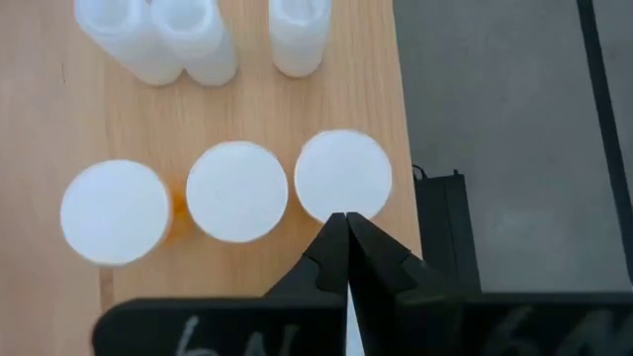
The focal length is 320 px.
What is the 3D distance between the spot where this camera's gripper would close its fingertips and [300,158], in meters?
0.048

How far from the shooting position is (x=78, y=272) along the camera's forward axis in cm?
32.9

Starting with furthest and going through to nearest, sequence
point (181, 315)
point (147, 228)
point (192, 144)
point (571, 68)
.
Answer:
1. point (571, 68)
2. point (192, 144)
3. point (147, 228)
4. point (181, 315)

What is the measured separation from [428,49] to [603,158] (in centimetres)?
80.9

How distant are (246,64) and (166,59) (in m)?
0.051

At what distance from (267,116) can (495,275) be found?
1.246 meters

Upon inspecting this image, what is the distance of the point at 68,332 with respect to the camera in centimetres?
32.3

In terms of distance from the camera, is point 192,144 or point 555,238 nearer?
point 192,144

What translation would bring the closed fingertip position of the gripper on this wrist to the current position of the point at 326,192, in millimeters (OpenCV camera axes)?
(-5, -13, 35)

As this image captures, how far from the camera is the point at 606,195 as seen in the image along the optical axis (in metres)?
1.236

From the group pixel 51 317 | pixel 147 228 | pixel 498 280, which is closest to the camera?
pixel 147 228

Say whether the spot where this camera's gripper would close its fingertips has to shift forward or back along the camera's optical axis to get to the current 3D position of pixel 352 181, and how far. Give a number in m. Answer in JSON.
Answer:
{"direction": "forward", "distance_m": 0.036}

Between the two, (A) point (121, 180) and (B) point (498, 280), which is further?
(B) point (498, 280)

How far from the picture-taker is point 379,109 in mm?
217

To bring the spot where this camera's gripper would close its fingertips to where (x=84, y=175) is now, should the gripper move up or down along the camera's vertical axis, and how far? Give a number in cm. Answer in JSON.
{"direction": "up", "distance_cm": 2.0}

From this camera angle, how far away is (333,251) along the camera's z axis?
7.7cm

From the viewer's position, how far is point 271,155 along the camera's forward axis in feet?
0.471

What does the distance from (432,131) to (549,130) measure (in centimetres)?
46.9

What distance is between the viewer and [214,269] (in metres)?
0.201

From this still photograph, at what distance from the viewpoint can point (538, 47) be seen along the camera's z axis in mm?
1266

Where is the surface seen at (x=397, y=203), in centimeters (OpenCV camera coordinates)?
(5.4, 1.5, 21.1)

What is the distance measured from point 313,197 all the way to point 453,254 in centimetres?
67.0

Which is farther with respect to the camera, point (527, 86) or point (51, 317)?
point (527, 86)

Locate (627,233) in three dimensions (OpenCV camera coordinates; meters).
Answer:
(1.207, 0.207, 1.231)

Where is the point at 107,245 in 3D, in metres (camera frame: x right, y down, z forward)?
(-0.088, 0.028, 0.136)

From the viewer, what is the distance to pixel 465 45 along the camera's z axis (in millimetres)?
1243

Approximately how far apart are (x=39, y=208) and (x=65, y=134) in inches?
3.16
